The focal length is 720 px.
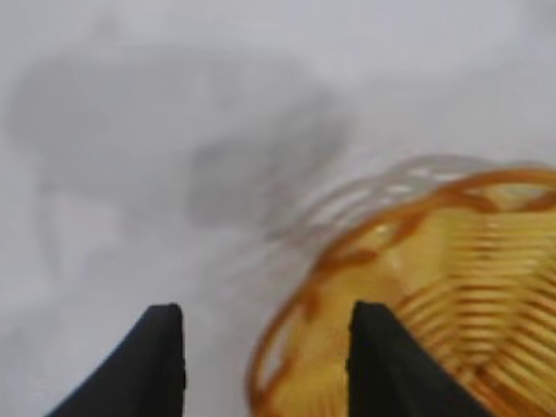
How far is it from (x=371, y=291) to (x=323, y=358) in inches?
0.96

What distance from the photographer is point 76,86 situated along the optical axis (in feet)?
0.706

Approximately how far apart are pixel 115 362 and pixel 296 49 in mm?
134

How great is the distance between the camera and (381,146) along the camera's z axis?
8.26 inches

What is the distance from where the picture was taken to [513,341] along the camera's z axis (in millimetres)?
207

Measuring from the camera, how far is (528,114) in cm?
20.7

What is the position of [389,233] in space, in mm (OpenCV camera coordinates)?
(32, 7, 212)

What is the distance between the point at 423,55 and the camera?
0.208m

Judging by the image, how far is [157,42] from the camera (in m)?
0.213

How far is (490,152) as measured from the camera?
20.8 cm

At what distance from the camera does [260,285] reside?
0.700 ft

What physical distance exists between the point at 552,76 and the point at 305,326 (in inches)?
3.95

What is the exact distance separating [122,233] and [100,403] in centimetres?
13.1

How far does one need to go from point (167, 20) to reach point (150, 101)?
24 mm

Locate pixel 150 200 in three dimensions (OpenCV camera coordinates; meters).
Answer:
(-0.038, -0.003, 0.215)

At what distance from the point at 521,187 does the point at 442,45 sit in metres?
0.046

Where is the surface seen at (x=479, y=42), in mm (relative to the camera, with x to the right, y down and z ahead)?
(57, -47, 207)

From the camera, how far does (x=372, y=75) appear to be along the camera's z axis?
0.210 metres
